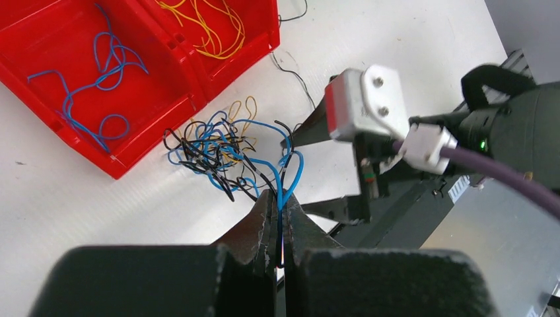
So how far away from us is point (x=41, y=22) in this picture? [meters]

0.275 meters

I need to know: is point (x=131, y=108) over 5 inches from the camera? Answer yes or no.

yes

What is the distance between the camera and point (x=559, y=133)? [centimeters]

14.9 centimeters

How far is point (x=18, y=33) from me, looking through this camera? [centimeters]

26.7 centimeters

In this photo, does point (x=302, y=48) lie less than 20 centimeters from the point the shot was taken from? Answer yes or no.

no

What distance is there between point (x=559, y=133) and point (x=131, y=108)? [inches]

13.8 inches

